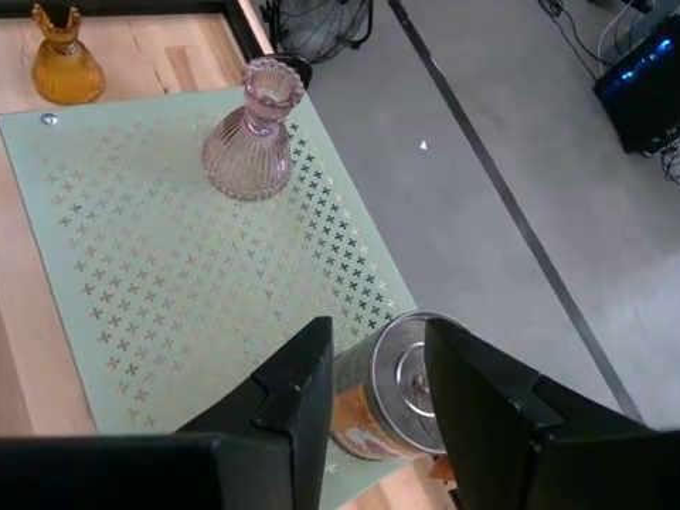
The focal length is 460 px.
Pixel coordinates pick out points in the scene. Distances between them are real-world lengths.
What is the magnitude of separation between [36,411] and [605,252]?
218.2cm

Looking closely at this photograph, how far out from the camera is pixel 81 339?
0.876 ft

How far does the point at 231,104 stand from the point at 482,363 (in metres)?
0.346

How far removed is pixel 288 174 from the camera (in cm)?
35.6

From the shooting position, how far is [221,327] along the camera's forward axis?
299 mm

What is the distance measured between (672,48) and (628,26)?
74.5 cm

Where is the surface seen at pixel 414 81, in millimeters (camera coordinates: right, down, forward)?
(329, -767, 2021)

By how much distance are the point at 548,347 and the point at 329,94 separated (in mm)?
1281

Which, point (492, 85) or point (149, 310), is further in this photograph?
point (492, 85)

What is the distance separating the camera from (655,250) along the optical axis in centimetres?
215.3

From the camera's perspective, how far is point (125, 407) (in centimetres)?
26.1

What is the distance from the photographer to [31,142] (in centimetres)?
30.3

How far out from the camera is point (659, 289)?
2049mm

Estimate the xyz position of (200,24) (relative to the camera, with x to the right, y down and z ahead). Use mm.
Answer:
(-180, -297, 589)

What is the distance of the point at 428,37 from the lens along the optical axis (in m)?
2.196

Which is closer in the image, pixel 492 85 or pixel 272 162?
pixel 272 162

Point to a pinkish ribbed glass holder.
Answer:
(252,131)

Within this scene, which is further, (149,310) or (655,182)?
(655,182)
